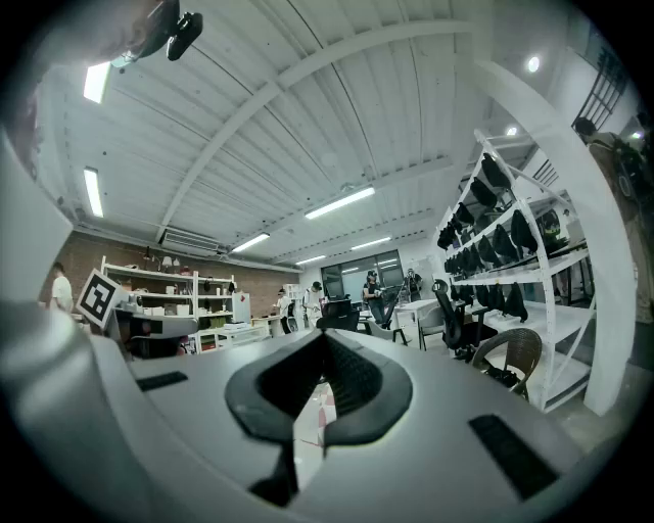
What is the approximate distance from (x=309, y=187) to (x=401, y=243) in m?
3.623

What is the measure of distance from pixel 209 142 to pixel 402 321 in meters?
5.490

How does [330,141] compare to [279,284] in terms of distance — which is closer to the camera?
[330,141]

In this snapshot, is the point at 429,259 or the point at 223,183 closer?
the point at 223,183

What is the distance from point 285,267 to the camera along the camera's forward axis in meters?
5.598

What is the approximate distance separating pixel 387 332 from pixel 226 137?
2805mm

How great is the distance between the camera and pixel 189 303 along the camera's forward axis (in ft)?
8.989

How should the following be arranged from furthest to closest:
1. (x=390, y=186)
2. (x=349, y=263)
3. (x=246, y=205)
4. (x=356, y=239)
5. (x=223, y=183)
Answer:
(x=349, y=263) > (x=356, y=239) > (x=246, y=205) > (x=390, y=186) > (x=223, y=183)

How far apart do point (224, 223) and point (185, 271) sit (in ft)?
4.950

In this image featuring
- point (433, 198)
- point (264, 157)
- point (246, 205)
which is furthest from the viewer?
point (433, 198)

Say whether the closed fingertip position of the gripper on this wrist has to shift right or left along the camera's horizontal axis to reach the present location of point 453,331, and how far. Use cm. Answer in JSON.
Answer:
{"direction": "right", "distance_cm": 141.4}

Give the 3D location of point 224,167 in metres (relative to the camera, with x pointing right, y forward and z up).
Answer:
(-1.369, 1.661, 1.183)

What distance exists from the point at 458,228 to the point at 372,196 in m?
1.766

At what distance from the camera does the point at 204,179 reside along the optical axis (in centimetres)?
174.4

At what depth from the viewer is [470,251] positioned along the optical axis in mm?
1316

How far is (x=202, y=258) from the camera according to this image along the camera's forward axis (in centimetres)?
368.6

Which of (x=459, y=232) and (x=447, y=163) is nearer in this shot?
(x=459, y=232)

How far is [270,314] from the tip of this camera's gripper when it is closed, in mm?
5723

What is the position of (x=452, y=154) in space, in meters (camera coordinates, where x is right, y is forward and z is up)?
(1.884, 1.695, 1.528)

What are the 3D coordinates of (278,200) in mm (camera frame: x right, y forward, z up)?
(-865, 2579, 978)

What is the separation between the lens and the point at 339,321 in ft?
4.994

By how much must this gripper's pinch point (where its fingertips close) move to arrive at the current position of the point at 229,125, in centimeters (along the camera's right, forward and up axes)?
(-89.8, 91.7, 126.3)

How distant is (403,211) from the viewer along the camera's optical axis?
3.585 meters

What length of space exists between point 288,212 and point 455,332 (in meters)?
3.250

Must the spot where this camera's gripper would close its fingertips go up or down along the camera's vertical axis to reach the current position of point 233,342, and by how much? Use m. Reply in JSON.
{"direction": "down", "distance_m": 1.417}

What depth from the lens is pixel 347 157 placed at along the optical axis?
6.206ft

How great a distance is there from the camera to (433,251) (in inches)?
172.76
